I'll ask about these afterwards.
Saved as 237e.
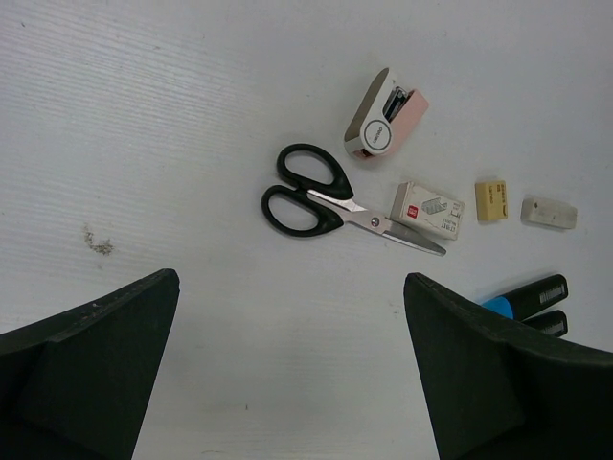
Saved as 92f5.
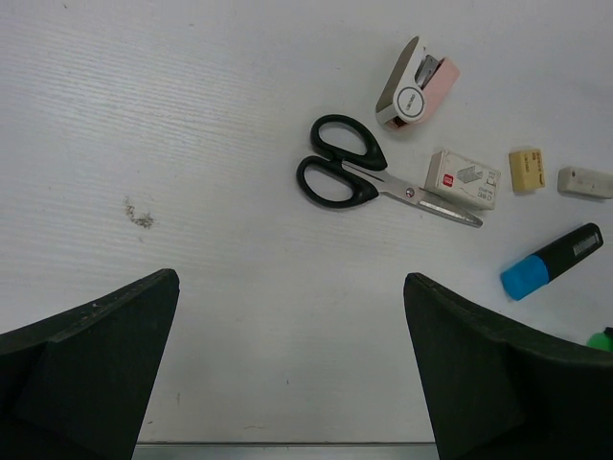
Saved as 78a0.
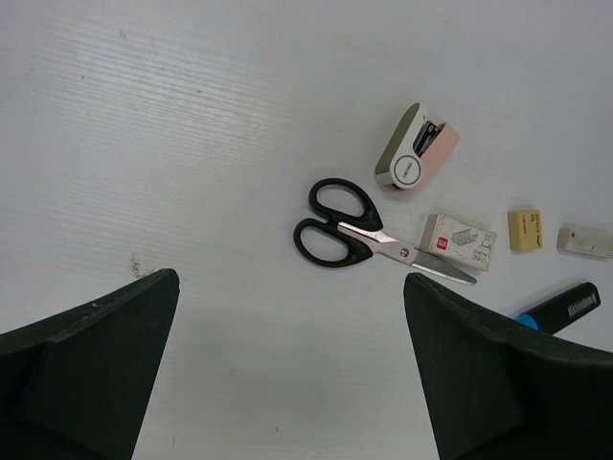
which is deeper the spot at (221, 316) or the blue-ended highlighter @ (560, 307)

blue-ended highlighter @ (560, 307)

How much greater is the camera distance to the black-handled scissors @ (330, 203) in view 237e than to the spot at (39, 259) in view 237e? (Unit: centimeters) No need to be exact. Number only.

5

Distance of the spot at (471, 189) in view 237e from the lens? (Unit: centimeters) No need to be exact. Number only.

31

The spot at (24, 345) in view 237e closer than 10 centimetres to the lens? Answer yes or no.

yes

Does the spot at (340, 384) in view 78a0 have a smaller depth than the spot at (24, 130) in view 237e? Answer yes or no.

no

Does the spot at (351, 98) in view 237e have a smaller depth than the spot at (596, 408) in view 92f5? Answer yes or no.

no

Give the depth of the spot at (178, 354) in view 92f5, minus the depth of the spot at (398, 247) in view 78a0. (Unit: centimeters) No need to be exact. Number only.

-5

